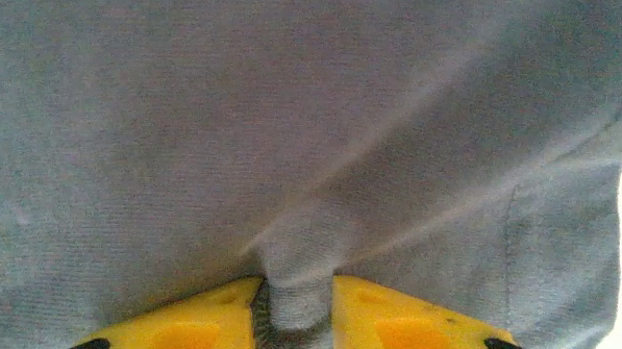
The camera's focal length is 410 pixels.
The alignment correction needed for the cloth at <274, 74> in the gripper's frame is 0.004 m left and 0.051 m up.
